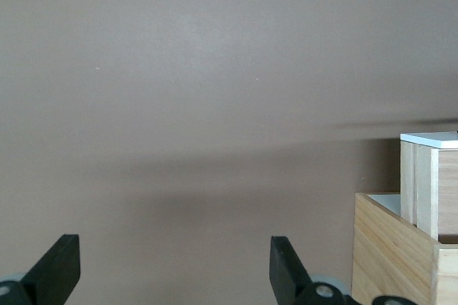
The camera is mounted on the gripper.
* **left/right shift for the drawer located at (430,184):** right by 0.297 m
* **forward reach from the fingertips to the drawer located at (430,184):** 0.228 m
